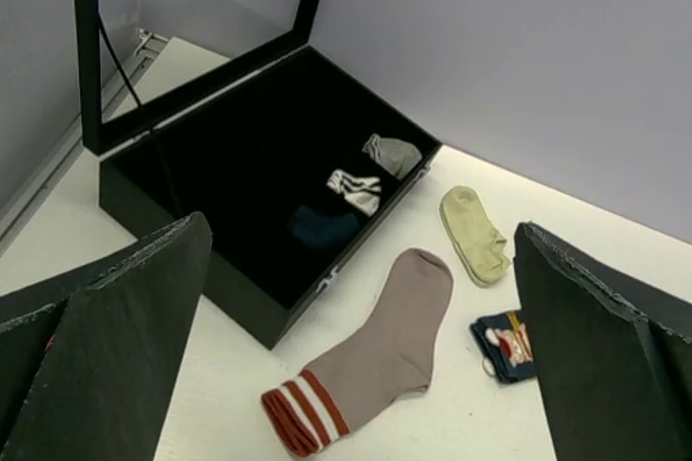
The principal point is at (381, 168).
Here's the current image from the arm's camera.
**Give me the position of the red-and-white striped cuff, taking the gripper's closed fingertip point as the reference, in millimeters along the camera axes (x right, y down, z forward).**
-65, 220, 351

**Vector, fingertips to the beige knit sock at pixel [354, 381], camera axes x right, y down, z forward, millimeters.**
-22, 201, 393

